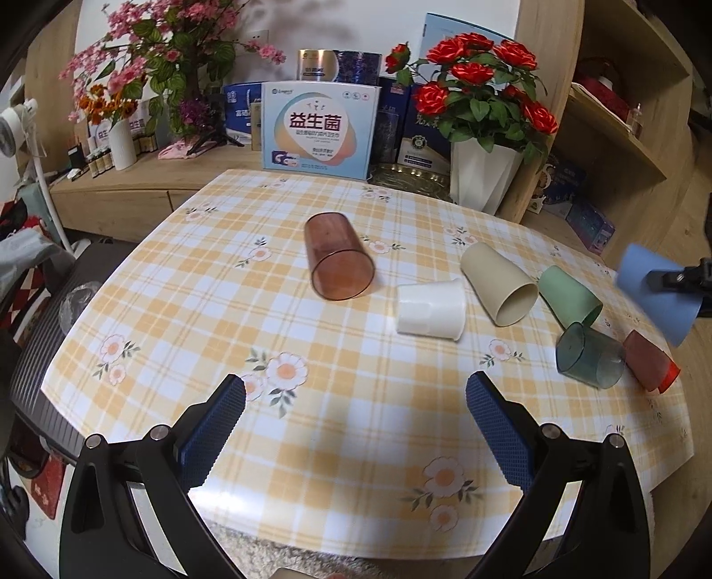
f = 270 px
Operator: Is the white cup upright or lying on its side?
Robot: Lying on its side
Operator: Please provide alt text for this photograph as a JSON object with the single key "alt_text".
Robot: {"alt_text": "Several cups of different colours on a table with a yellow and white checked floral cloth, with flowers and boxes behind it and two black gripper jaws in the foreground."}
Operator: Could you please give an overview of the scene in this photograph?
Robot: The photograph shows an indoor room with a table covered by a checked, floral-patterned cloth, on which several coloured cups are placed. Behind the table are a wooden surface and shelving holding boxes and arrangements of pink and red flowers. Two black gripper jaws with blue-grey pads extend into the foreground.
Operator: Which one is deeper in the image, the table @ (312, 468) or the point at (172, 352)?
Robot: the point at (172, 352)
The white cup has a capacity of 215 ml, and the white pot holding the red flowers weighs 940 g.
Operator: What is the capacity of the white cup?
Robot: The white cup has a capacity of 215 ml.
